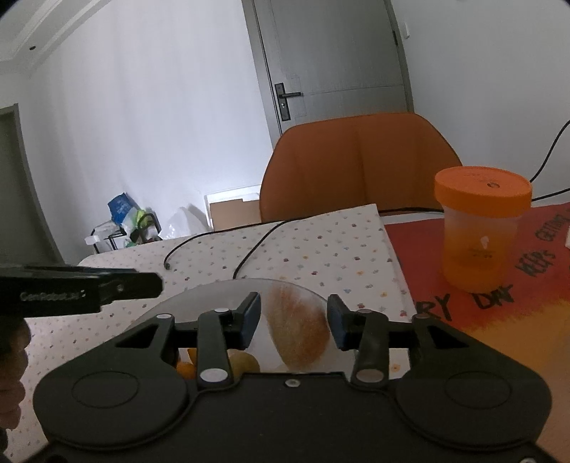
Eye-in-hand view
**Question:** What's the distance from my viewpoint to pixel (432, 157)?
**Answer:** 1.6 ft

**Question:** What distance separates pixel (196, 90) from the camera?
**Answer:** 4.5 ft

**Question:** Say whether pixel (231, 260) sits closer to the lens than pixel (84, 112) does. Return a boolean.
**Answer:** True

